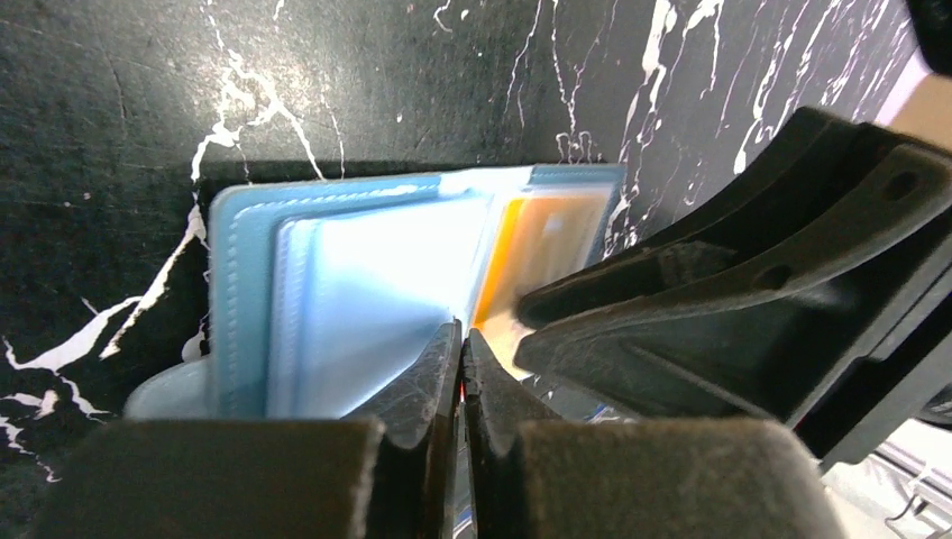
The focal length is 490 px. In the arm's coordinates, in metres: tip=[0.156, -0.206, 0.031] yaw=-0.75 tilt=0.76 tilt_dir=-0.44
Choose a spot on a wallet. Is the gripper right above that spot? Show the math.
Wallet: pixel (355, 261)
Where the gripper would land: (434, 312)
Gap right in the picture ~ -0.024 m
Gap up in the picture ~ 0.031 m
Picture right, in the arm's axes = (cos(yaw), sin(yaw)) = (cos(-0.75), sin(-0.75)) = (0.732, -0.682)
Picture up, in the arm's axes = (-sin(yaw), cos(yaw)) = (0.682, 0.732)
Move = gap right * picture right + gap up * picture up = -0.024 * (0.732, -0.682) + 0.031 * (0.682, 0.732) = (0.004, 0.039) m
Target = tip + move = (0.156, -0.206) + (0.004, 0.039) = (0.160, -0.167) m
Distance to move = sqrt(0.004**2 + 0.039**2) = 0.039 m
Lined up (within 0.02 m)? 0.039 >= 0.02, so no
